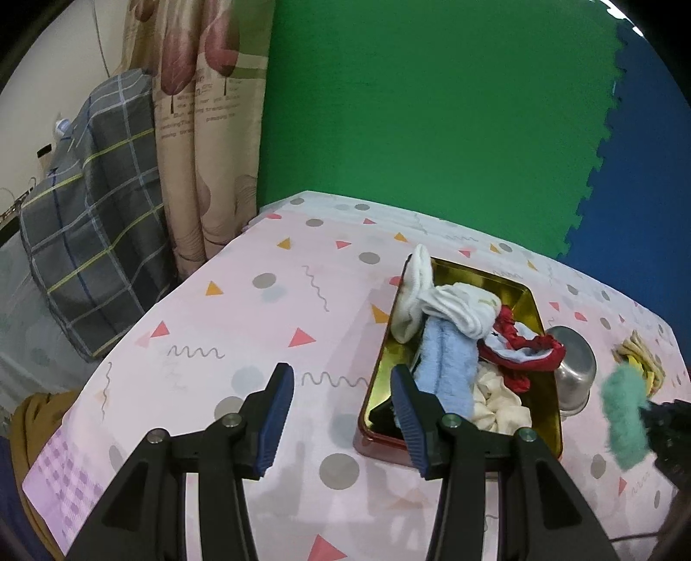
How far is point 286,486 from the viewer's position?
164 mm

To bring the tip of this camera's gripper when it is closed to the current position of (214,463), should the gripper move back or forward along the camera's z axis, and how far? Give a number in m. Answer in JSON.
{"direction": "back", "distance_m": 0.074}

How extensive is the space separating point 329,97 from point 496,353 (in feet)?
1.895

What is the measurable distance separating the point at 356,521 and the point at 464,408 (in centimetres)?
11.8

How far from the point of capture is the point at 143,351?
0.789ft

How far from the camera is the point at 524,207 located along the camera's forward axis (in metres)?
0.436

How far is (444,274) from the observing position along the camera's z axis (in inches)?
12.80

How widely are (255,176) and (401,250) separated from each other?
1.309 feet

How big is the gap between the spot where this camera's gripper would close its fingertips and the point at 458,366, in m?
0.108

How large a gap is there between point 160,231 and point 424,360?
28.96 inches

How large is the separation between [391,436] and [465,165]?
507mm

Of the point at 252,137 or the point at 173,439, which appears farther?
the point at 252,137

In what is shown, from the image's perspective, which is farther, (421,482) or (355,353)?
(355,353)

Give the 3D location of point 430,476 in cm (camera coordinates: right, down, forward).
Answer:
(2.7, 5.4, 6.3)

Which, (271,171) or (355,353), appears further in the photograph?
(271,171)

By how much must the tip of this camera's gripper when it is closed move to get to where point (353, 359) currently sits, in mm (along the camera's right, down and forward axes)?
(13, 27, 128)

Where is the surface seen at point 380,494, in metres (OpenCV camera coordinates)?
(0.031, 0.153, 0.162)

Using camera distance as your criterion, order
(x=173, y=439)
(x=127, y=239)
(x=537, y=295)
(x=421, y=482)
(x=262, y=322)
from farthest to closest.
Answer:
(x=127, y=239) > (x=537, y=295) > (x=262, y=322) > (x=421, y=482) > (x=173, y=439)

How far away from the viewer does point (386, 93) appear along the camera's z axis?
0.418 metres

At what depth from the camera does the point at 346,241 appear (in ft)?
1.396

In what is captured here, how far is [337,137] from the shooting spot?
1.689ft

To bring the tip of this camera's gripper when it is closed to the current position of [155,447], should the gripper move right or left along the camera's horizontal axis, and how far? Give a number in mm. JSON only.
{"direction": "left", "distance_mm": 57}

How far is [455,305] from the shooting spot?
215mm

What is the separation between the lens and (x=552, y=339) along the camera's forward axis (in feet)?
0.587

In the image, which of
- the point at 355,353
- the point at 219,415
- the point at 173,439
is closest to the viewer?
the point at 173,439

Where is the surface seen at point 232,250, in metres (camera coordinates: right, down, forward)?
(-0.173, -0.074, 0.393)

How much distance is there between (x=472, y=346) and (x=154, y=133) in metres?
0.819
